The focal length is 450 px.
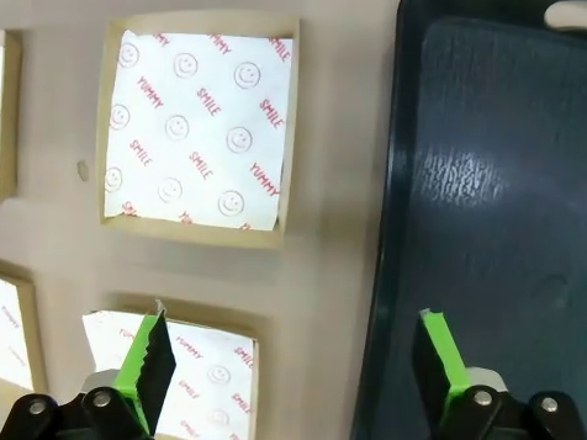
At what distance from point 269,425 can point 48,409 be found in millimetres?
281

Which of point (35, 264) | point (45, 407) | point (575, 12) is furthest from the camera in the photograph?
point (35, 264)

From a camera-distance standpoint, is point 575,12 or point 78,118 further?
point 78,118

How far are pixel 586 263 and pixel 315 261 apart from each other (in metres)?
0.196

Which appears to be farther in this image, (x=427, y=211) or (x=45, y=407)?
(x=427, y=211)

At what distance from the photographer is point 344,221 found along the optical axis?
0.292 m

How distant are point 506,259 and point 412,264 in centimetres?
6.6

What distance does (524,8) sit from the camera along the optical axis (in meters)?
0.234

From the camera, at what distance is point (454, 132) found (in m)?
0.269

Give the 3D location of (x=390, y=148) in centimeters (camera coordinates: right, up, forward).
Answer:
(5.7, 4.2, 25.6)

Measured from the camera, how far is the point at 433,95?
0.267m

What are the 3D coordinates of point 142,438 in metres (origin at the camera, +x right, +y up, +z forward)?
(-0.031, -0.046, 0.082)

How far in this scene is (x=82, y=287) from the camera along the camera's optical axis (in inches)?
13.21

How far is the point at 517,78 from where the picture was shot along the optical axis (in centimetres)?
25.5

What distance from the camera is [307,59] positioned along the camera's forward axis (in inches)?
10.79

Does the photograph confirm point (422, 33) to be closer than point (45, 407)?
No

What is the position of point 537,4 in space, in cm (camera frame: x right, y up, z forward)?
(15.3, 13.3, 22.8)

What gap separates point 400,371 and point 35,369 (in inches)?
12.50

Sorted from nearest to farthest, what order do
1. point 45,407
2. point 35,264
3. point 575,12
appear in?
point 45,407 → point 575,12 → point 35,264

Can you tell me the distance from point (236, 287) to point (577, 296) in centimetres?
24.9

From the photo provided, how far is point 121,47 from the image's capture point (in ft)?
0.935

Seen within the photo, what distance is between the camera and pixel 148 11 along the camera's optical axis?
281mm

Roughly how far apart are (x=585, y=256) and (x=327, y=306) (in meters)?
0.189
